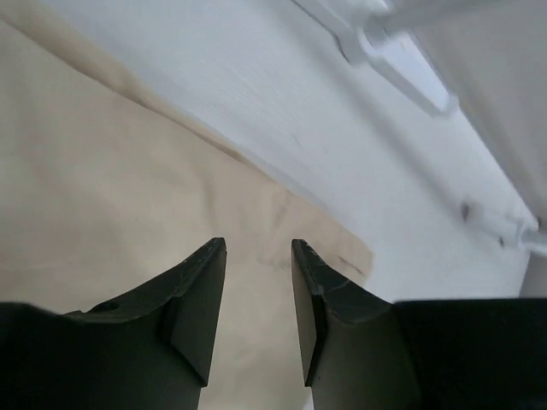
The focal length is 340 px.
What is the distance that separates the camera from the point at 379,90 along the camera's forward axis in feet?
1.307

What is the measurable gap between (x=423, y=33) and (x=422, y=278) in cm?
33.6

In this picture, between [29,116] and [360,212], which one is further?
[360,212]

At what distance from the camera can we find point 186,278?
9.6 cm

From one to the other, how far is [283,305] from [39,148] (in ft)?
0.761

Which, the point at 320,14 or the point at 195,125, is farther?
the point at 320,14

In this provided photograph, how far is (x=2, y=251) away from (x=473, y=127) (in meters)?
0.605

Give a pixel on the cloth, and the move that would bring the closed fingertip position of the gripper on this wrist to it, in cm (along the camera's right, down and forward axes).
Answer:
[102,188], offset (-11.8, -3.2, 8.8)

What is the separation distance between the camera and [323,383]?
0.069m

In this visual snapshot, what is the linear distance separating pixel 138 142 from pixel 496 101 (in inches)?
20.05

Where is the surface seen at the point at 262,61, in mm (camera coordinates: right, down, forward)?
(-12, -136, 306)

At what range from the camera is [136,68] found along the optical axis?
24.7cm

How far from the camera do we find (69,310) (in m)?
0.223

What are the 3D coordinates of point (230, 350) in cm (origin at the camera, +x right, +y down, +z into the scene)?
(-4.1, 12.7, 30.0)

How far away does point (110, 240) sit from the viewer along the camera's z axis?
0.242 m

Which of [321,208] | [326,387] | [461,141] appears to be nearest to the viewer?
[326,387]

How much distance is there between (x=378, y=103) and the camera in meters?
0.398

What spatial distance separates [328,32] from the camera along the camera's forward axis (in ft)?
1.129
